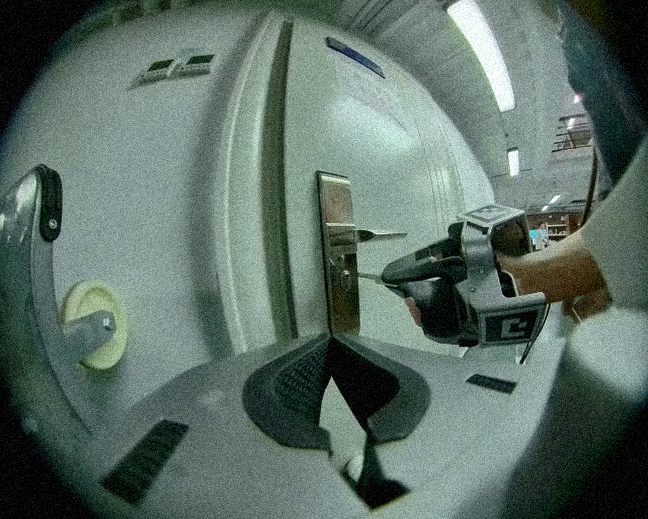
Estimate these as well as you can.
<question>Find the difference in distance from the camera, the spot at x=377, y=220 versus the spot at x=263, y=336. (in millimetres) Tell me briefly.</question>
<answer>The gap is 105 mm.</answer>
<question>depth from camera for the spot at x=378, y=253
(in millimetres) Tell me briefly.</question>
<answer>That's 327 mm.</answer>
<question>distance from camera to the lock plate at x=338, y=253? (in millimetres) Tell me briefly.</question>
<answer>Somewhere near 267 mm.</answer>
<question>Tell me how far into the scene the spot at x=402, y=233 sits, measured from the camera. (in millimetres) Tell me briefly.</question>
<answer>I'd say 271 mm.</answer>
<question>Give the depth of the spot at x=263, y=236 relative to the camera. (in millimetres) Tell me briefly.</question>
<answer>I'd say 223 mm.</answer>
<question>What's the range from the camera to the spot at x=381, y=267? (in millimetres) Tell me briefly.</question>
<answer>I'd say 332 mm.</answer>
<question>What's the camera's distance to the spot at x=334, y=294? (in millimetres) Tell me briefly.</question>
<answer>Looks like 265 mm.</answer>
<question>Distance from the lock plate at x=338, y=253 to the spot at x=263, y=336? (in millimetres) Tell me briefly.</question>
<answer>Estimated: 187 mm.</answer>
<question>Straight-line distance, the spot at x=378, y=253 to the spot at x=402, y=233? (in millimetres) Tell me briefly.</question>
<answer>It's about 73 mm.</answer>
